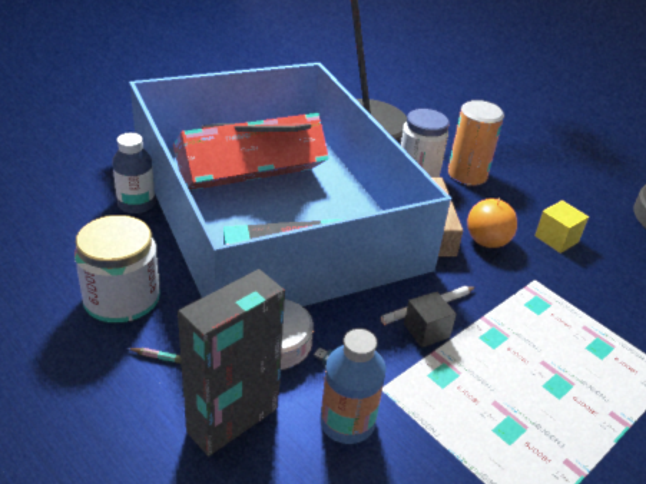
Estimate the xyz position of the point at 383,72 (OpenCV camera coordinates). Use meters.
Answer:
(0.124, -0.349, 1.384)

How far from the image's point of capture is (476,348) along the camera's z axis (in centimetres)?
80.3

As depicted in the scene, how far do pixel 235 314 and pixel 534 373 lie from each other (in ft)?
1.26

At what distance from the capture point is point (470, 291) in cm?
87.4

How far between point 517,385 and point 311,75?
23.94 inches

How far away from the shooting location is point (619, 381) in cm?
77.8

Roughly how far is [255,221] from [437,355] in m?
0.33

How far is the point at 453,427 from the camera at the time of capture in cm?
71.4

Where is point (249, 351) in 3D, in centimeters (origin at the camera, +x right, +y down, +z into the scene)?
(-6.6, 9.9, 62.5)

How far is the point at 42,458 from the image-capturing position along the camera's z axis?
65.9cm

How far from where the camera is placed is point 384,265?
0.86 meters

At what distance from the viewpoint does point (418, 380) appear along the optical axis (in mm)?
760

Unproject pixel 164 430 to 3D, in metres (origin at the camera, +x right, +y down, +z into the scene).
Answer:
(-0.156, 0.186, 0.691)

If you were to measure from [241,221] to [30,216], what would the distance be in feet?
0.90

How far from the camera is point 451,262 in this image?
925mm

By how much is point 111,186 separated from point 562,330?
0.65 metres

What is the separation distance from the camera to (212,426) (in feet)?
2.12
